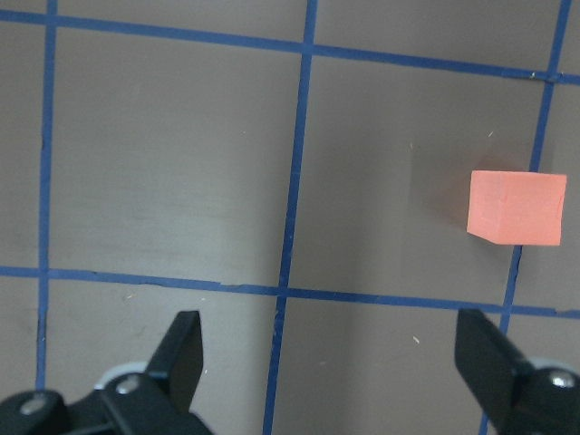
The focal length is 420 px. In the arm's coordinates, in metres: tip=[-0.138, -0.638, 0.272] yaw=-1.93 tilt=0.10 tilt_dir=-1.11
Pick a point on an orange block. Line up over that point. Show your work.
Orange block: pixel (517, 207)
Going straight down, the gripper lands at: (297, 218)
Offset right in the image ≈ 0.193 m
Offset up in the image ≈ 0.014 m
Image right, in the arm's axes = (cos(yaw), sin(yaw)) = (cos(-1.93), sin(-1.93)) = (-0.352, -0.936)
Image up, in the arm's axes = (-sin(yaw), cos(yaw)) = (0.936, -0.352)
Move = offset right × image right + offset up × image up = 0.193 × (-0.352, -0.936) + 0.014 × (0.936, -0.352) = (-0.055, -0.186) m
Goal = tip + move = (-0.138, -0.638) + (-0.055, -0.186) = (-0.193, -0.824) m
Length of the move = √((-0.055)² + (-0.186)²) = 0.194 m
Lined up before moving (within 0.02 m)? 0.194 ≥ 0.02, so no
